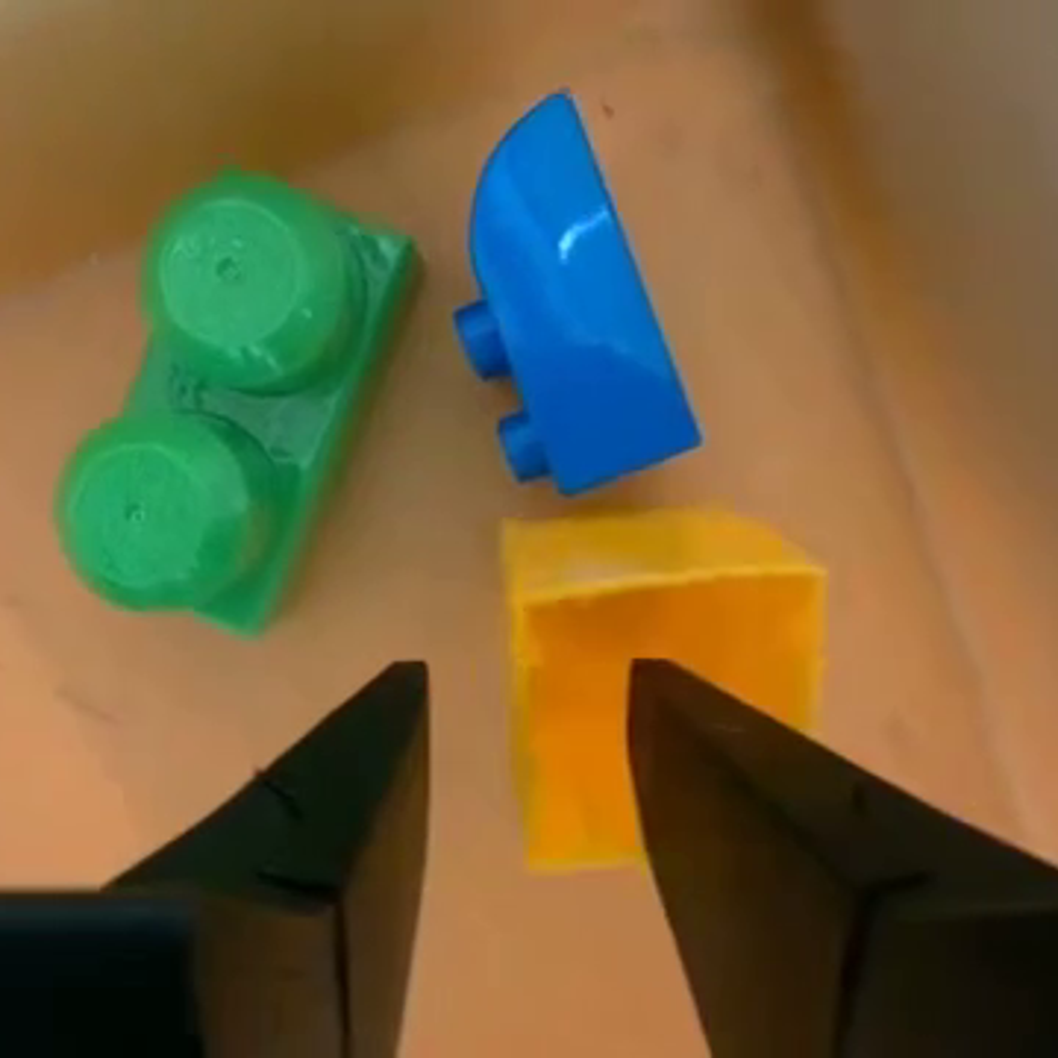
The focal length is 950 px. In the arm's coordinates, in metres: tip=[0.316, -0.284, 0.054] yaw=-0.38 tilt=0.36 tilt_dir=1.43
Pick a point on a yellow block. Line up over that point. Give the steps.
Yellow block: at (668, 636)
Going straight down, the gripper lands at: (524, 689)
Gap right in the picture ≈ 0.018 m
Gap up in the picture ≈ 0.007 m
Picture right, in the arm's axes = (cos(yaw), sin(yaw)) = (cos(-0.38), sin(-0.38)) = (0.929, -0.371)
Picture up, in the arm's axes = (-sin(yaw), cos(yaw)) = (0.371, 0.929)
Move = gap right × picture right + gap up × picture up = 0.018 × (0.929, -0.371) + 0.007 × (0.371, 0.929) = (0.019, 0.000) m
Target = tip + move = (0.316, -0.284) + (0.019, 0.000) = (0.335, -0.284) m
Length of the move = √(0.019² + 0.000²) = 0.019 m
Already lined up (within 0.02 m)? 0.019 < 0.02, so yes
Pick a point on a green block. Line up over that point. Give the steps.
Green block: at (233, 398)
Going straight down, the gripper lands at: (524, 689)
Gap right in the picture ≈ -0.041 m
Gap up in the picture ≈ 0.038 m
Picture right, in the arm's axes = (cos(yaw), sin(yaw)) = (cos(-0.38), sin(-0.38)) = (0.929, -0.371)
Picture up, in the arm's axes = (-sin(yaw), cos(yaw)) = (0.371, 0.929)
Move = gap right × picture right + gap up × picture up = -0.041 × (0.929, -0.371) + 0.038 × (0.371, 0.929) = (-0.024, 0.051) m
Target = tip + move = (0.316, -0.284) + (-0.024, 0.051) = (0.292, -0.233) m
Length of the move = √((-0.024)² + 0.051²) = 0.056 m
Already lined up (within 0.02 m)? 0.056 ≥ 0.02, so no
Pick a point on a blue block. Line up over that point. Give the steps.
Blue block: at (574, 295)
Going straight down, the gripper lands at: (524, 689)
Gap right in the picture ≈ 0.006 m
Gap up in the picture ≈ 0.049 m
Picture right, in the arm's axes = (cos(yaw), sin(yaw)) = (cos(-0.38), sin(-0.38)) = (0.929, -0.371)
Picture up, in the arm's axes = (-sin(yaw), cos(yaw)) = (0.371, 0.929)
Move = gap right × picture right + gap up × picture up = 0.006 × (0.929, -0.371) + 0.049 × (0.371, 0.929) = (0.024, 0.043) m
Target = tip + move = (0.316, -0.284) + (0.024, 0.043) = (0.340, -0.241) m
Length of the move = √(0.024² + 0.043²) = 0.049 m
Already lined up (within 0.02 m)? 0.049 ≥ 0.02, so no
